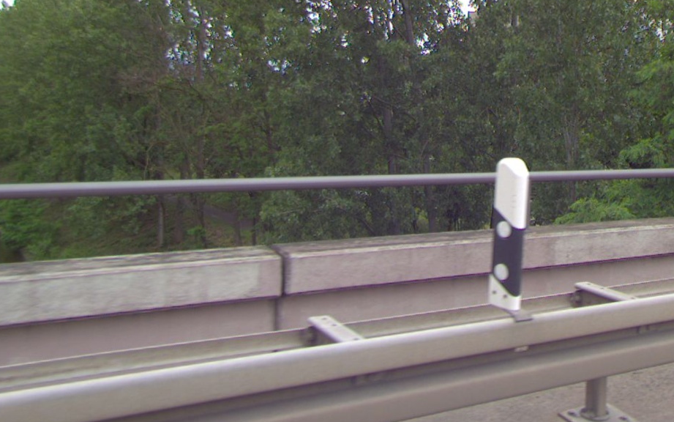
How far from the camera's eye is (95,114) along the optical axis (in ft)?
149

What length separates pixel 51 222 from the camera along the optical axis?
62.7 metres

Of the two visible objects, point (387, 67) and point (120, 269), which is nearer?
point (387, 67)

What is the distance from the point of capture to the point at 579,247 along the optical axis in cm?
431

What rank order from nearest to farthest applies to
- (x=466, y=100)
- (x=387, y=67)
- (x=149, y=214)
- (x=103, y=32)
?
(x=466, y=100) < (x=387, y=67) < (x=103, y=32) < (x=149, y=214)

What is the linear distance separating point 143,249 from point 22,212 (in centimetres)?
1626

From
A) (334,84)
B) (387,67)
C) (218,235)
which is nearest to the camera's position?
(387,67)

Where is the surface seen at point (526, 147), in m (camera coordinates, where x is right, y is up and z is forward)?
(4.72, 1.49, 17.47)

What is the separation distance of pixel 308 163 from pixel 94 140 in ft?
94.8

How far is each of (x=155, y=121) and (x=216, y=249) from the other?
33.9 feet

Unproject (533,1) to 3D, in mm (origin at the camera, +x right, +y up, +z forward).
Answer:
(4141, 4259, 14534)

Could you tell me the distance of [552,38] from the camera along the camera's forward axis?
16.5 metres

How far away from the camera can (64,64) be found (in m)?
48.9

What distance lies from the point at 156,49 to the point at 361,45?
69.0 feet

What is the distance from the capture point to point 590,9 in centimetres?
1545

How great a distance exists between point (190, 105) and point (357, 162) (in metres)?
21.2

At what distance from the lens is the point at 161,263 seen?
49.5 m

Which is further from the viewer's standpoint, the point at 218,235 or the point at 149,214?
the point at 149,214

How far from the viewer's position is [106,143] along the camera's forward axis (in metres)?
47.7

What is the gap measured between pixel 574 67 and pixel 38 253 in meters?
52.1

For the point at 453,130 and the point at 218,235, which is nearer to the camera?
the point at 453,130

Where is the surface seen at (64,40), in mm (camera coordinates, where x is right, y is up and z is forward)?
(-16623, 10275, 47182)

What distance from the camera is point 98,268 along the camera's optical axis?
51021 mm
